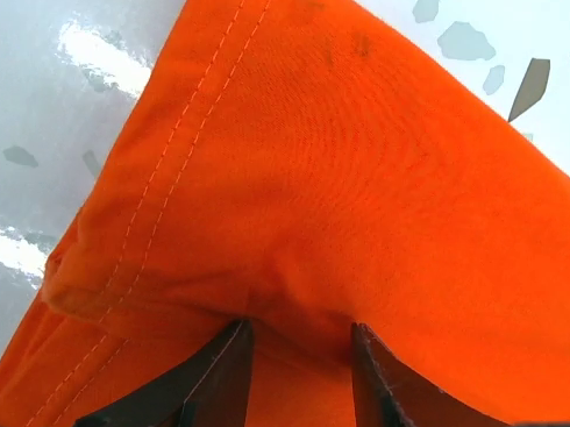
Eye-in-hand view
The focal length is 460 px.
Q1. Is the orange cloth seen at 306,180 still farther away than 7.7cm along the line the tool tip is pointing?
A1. No.

